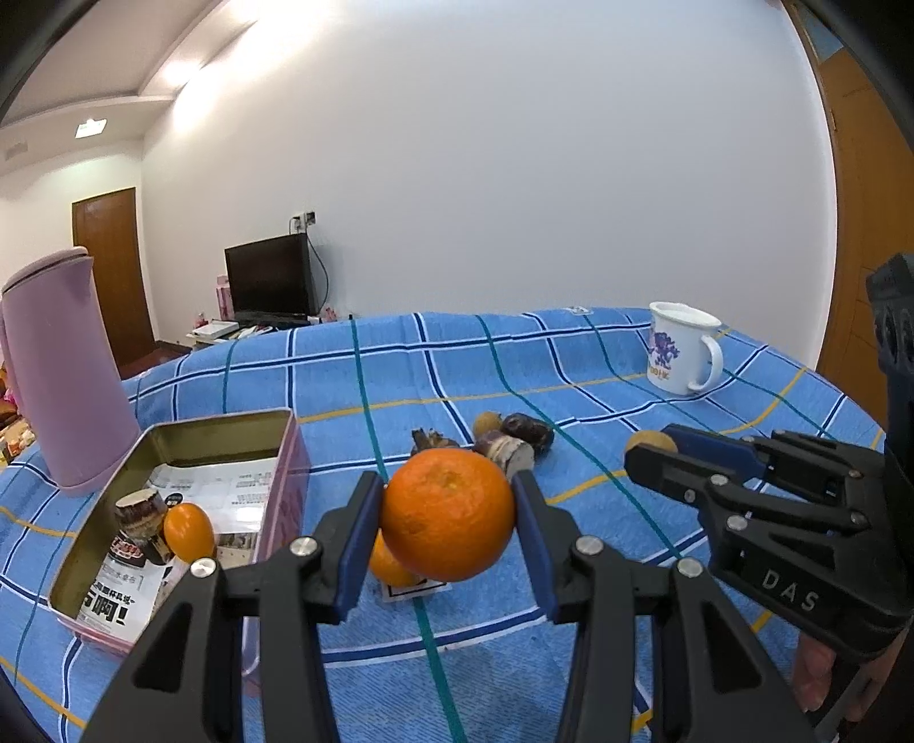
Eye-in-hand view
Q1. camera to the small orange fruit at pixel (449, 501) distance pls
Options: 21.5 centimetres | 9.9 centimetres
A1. 9.9 centimetres

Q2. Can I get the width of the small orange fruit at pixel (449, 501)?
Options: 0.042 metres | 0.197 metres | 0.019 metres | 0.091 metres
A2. 0.042 metres

